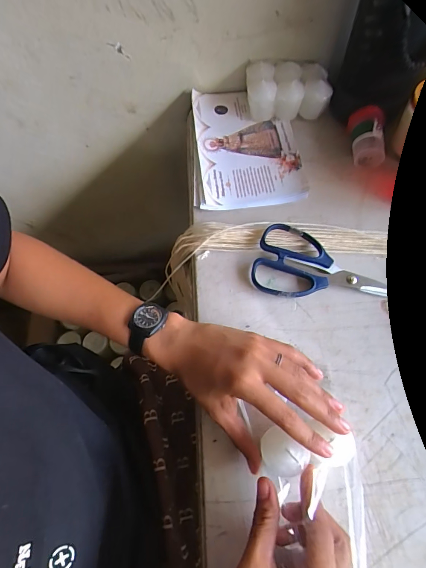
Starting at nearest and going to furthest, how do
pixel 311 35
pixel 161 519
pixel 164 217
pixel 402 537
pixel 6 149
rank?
pixel 402 537 < pixel 161 519 < pixel 311 35 < pixel 6 149 < pixel 164 217

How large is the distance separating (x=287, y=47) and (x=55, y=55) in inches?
13.06

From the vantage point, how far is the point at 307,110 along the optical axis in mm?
493

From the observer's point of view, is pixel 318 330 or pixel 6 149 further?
pixel 6 149

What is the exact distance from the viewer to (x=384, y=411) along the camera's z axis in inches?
12.91

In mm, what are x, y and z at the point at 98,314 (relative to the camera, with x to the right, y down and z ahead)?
(-112, 29, 331)

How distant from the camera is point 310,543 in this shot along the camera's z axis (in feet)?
0.755

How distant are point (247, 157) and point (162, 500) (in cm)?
43.2

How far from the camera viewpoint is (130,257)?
887 mm

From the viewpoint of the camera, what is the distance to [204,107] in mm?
518

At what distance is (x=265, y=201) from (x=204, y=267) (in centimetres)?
12.1

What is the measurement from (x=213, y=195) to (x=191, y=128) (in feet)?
0.465

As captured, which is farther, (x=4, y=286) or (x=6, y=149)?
(x=6, y=149)

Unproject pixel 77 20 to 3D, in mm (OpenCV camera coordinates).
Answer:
(-176, -342, 439)

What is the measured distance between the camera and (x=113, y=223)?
80.7 cm

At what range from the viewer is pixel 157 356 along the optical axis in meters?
0.314

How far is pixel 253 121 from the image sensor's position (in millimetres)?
504

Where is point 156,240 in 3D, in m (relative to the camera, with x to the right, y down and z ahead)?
(-0.143, -0.112, 0.862)

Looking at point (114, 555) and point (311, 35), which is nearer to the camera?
point (114, 555)

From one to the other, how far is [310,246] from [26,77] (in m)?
0.474

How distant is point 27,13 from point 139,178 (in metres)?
0.316

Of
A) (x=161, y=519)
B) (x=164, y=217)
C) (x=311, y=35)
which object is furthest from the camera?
(x=164, y=217)

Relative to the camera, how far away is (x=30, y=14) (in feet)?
1.405
